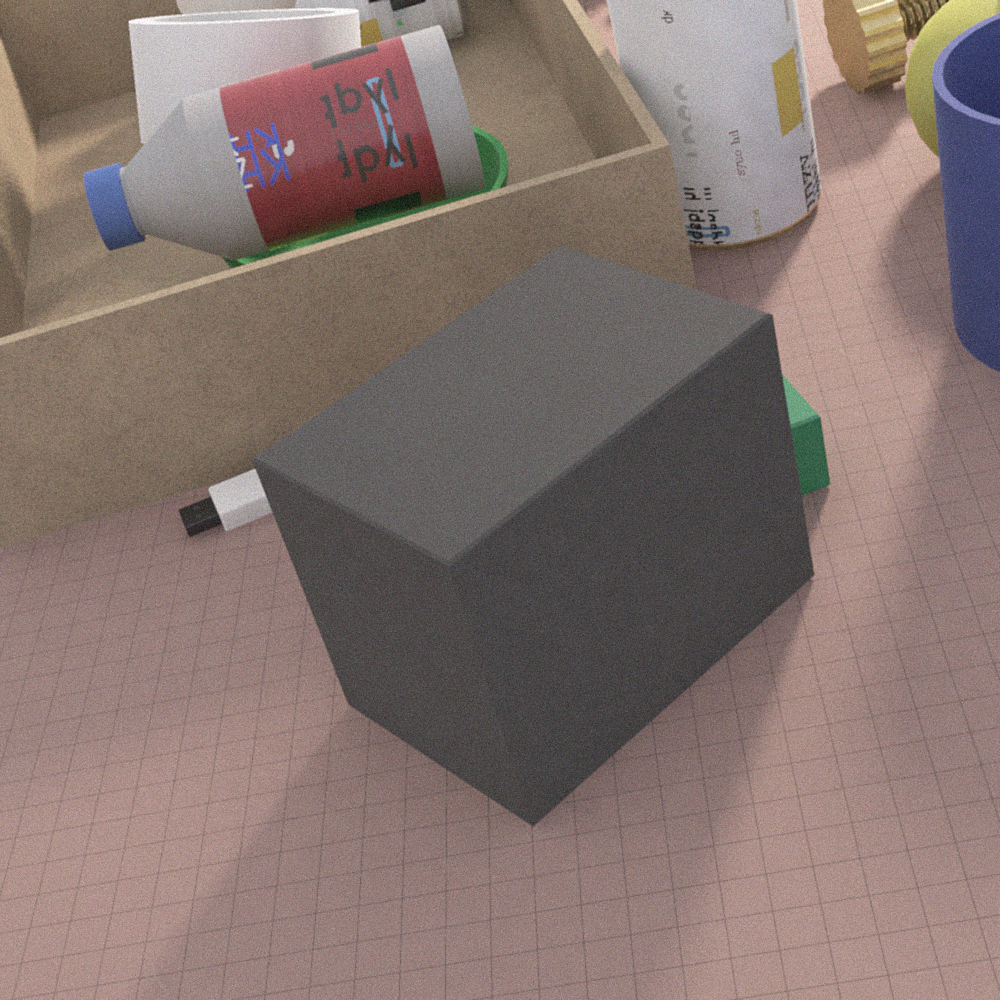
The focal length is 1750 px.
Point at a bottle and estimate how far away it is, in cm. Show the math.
Position in the image: (298, 153)
Edges: (92, 212), (465, 105)
Size in the image = √((465 − 92)² + (212 − 105)²) = 388 px
Actual size ≈ 14.1 cm
Distance = focal length × actual size / size in the image = 1750 × 14.1 / 388 = 63.6 cm
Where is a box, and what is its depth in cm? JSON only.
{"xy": [547, 521], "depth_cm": 41.6}
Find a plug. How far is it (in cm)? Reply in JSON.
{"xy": [227, 505], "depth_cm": 58.4}
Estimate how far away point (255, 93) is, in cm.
62.9
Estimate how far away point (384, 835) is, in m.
0.462
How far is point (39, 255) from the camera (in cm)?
78.3
